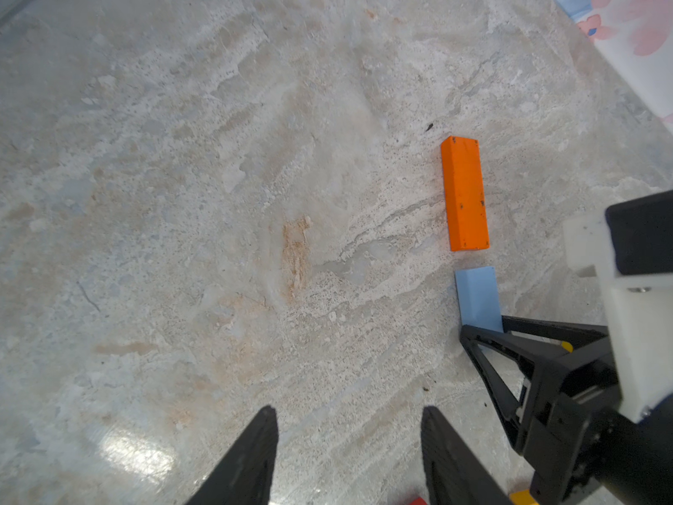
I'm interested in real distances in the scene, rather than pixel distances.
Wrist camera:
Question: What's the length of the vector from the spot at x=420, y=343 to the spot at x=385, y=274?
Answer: About 6 centimeters apart.

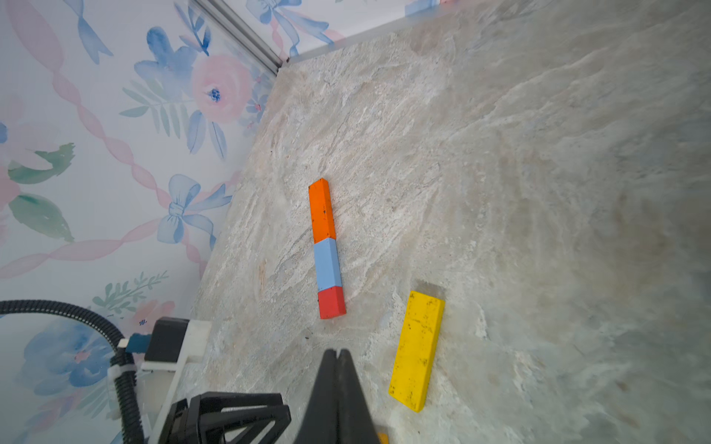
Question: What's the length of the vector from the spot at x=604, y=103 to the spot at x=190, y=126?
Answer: About 63 centimeters apart.

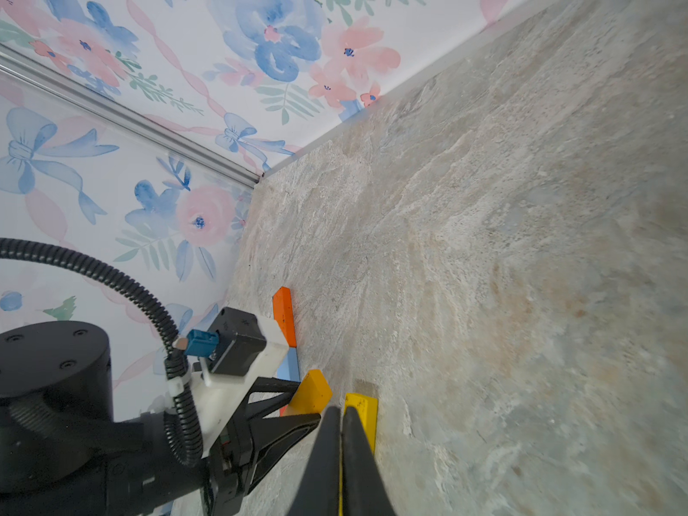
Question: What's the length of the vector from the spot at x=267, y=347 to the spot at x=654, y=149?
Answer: About 25 centimeters apart.

